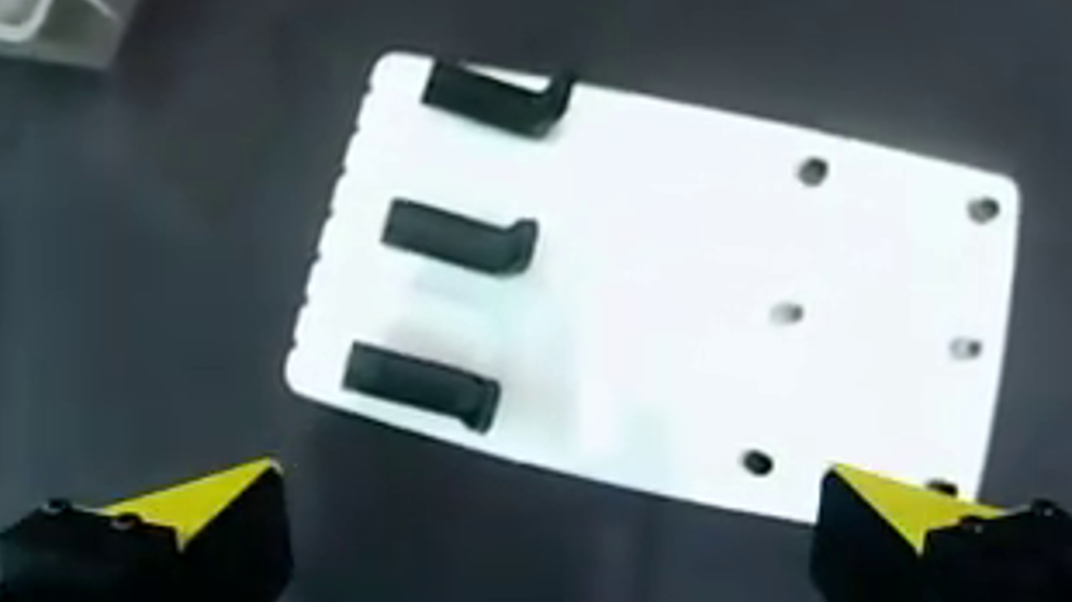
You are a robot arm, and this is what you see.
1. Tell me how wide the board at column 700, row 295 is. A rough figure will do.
16 centimetres
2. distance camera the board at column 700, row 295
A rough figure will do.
29 centimetres
